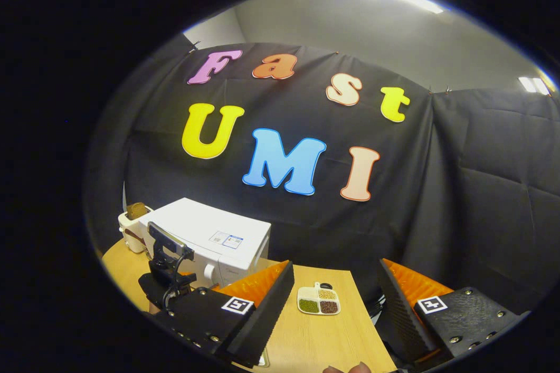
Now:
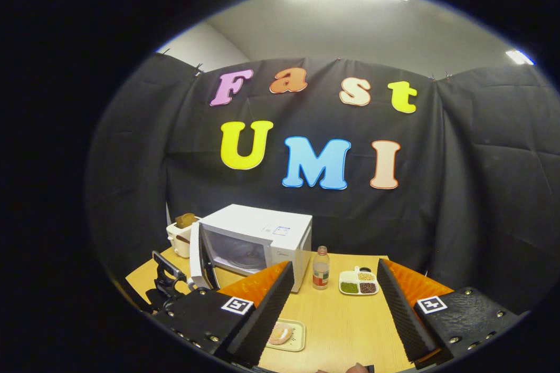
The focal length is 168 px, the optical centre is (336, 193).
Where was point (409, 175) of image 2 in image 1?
[383, 189]
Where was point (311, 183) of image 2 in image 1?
[275, 184]
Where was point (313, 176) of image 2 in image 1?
[278, 176]
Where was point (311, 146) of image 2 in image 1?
[281, 142]
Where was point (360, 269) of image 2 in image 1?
[320, 286]
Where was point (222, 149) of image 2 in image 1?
[185, 133]
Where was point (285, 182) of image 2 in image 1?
[246, 179]
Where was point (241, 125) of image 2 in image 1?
[211, 108]
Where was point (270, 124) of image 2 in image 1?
[241, 111]
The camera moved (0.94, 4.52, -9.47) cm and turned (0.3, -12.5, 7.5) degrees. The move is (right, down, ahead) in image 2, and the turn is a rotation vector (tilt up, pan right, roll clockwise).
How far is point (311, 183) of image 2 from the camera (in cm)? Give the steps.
Match in image 1: (275, 184)
Lens distortion: small
Corrected for the turn = (275, 184) rotated by (-0.3, 12.5, -7.5) degrees = (313, 191)
Parallax in y = 191 - 183 = 8 px, too small to triangulate
Estimated depth ≈ 84.3 cm
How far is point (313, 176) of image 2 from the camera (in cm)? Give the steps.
Match in image 1: (278, 176)
Lens distortion: small
Corrected for the turn = (278, 176) rotated by (-0.3, 12.5, -7.5) degrees = (315, 183)
Parallax in y = 183 - 176 = 7 px, too small to triangulate
Estimated depth ≈ 84.0 cm
